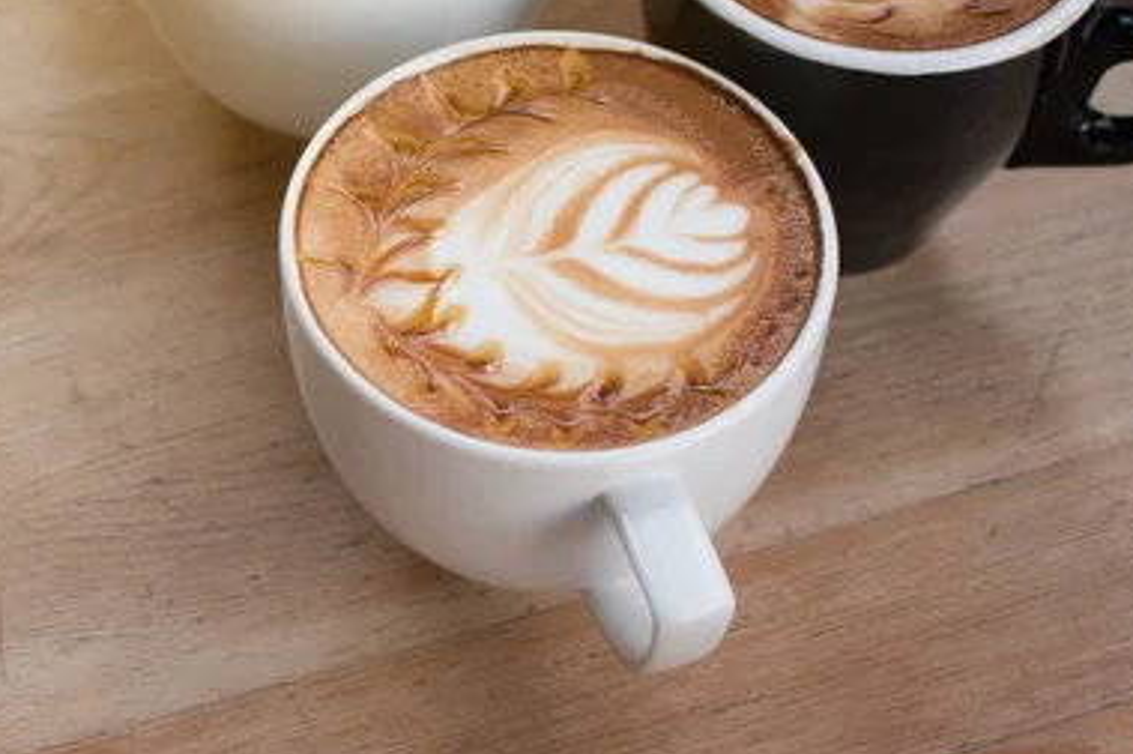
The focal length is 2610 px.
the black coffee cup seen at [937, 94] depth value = 490 mm.
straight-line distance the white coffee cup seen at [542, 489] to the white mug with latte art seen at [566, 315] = 39 mm.
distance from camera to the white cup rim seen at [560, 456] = 436 mm.
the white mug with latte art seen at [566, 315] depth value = 467 mm.
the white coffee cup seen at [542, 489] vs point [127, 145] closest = The white coffee cup seen at [542, 489].
